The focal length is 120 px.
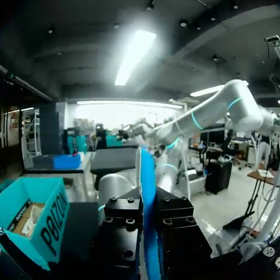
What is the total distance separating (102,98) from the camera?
449.1 centimetres

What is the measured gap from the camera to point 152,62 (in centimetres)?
274.5

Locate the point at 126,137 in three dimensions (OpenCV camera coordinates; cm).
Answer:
(-16.3, -2.4, 147.1)

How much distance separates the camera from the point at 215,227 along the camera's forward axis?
3.197 ft

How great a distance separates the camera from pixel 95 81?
4050mm

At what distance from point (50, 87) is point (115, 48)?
2919 millimetres

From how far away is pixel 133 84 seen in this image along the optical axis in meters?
4.410

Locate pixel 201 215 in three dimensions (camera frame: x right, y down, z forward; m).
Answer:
(0.793, 1.002, 1.265)

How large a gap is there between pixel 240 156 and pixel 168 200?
458.5 centimetres

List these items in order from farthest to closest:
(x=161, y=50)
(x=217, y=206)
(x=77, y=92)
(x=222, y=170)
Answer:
1. (x=77, y=92)
2. (x=161, y=50)
3. (x=222, y=170)
4. (x=217, y=206)

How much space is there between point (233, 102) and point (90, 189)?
209.3 centimetres

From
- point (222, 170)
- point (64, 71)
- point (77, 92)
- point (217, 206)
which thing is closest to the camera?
point (217, 206)

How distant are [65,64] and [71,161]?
9.998ft

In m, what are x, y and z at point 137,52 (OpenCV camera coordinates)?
(-0.063, -1.520, 1.746)

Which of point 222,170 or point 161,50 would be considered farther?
point 161,50

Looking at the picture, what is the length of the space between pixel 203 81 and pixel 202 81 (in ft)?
0.296

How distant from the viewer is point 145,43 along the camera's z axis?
149.9 cm

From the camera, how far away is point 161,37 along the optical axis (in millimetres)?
1770

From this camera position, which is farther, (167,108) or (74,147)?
(167,108)

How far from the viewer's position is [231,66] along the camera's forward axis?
2132 millimetres

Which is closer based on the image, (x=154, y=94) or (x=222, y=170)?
(x=222, y=170)

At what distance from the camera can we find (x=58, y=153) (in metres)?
1.425

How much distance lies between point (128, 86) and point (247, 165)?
5326 millimetres
